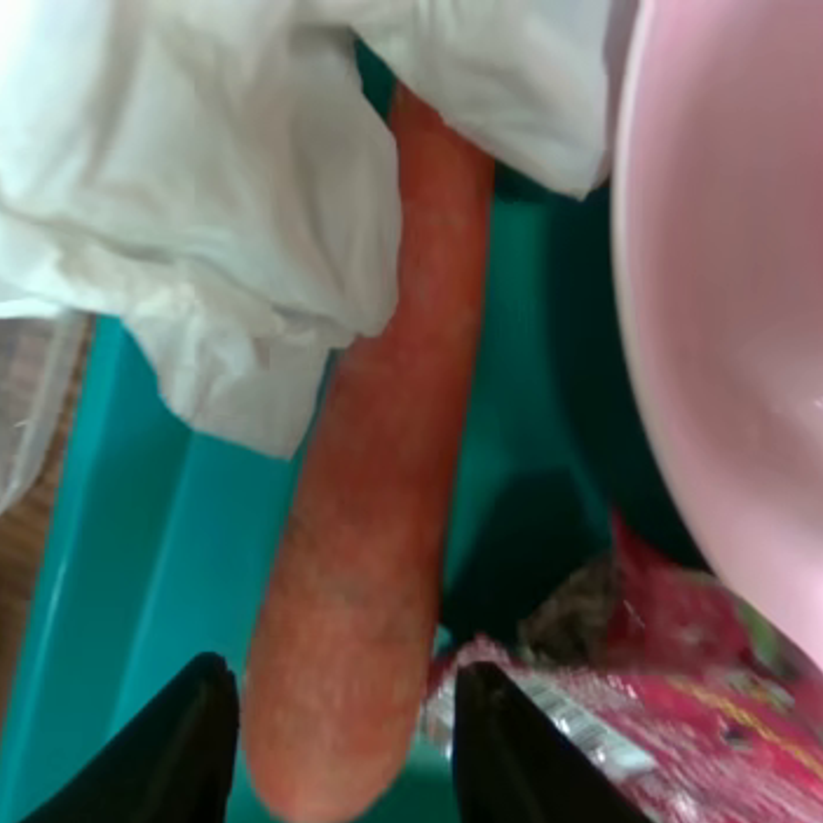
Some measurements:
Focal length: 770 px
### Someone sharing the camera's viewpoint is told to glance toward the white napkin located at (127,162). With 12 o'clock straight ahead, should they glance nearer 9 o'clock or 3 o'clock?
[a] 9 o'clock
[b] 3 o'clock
a

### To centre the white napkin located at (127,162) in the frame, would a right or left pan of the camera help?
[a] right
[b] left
b

